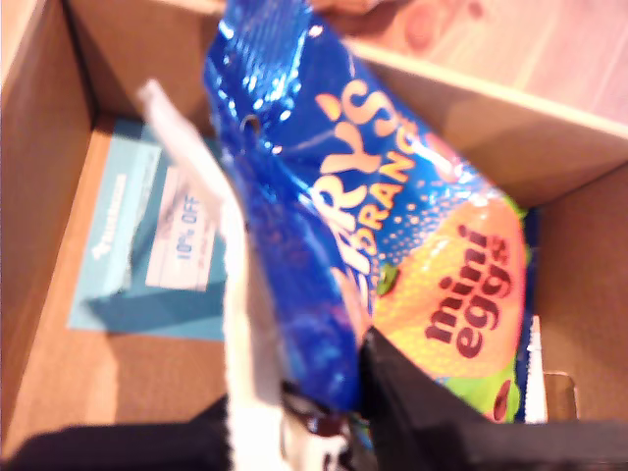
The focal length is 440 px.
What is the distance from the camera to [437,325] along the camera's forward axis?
148 mm

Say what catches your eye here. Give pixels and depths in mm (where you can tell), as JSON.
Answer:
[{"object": "white bag", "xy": [246, 333]}, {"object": "blue egg bag", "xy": [392, 236]}, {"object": "pale blue voucher card", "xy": [147, 246], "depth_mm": 161}]

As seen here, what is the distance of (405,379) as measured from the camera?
9.4cm

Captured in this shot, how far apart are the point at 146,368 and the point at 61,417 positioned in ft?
0.092

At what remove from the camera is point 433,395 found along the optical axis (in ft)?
0.288

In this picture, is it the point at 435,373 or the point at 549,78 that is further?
the point at 549,78

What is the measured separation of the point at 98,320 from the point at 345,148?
0.332ft

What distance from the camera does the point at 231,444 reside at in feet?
0.201

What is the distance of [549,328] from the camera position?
200mm

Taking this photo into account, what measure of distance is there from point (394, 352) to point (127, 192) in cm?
11.5

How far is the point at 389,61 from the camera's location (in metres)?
0.136

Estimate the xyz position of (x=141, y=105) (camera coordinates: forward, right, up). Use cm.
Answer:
(16.6, -6.7, 5.1)

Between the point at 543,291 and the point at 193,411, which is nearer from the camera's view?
the point at 193,411

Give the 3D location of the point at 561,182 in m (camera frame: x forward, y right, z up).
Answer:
(0.189, 0.102, 0.025)

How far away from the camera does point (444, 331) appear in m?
0.148

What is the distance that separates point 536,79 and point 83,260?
9.53 inches

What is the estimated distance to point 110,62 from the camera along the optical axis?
147mm
